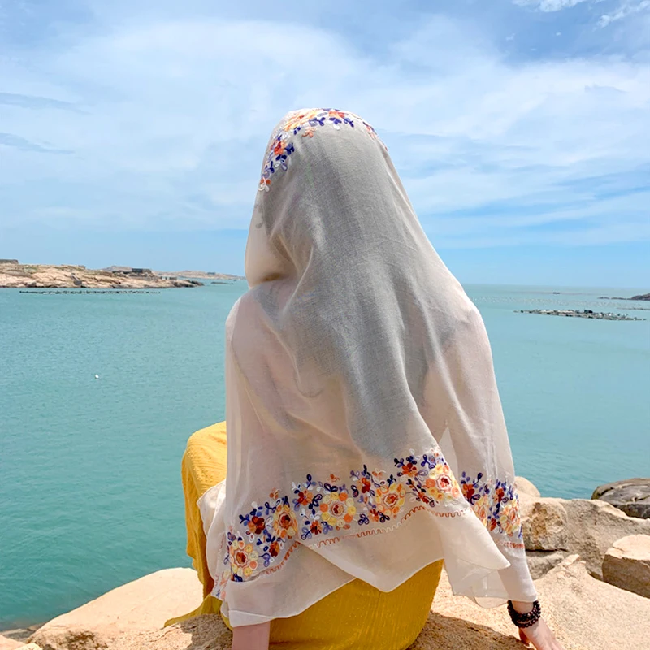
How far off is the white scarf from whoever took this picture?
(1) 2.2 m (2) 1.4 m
2
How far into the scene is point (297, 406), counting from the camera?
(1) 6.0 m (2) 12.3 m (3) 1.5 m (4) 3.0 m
3
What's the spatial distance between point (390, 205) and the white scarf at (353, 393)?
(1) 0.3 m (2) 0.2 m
1
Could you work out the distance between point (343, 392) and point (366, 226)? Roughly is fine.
0.3 m
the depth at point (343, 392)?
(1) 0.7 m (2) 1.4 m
2
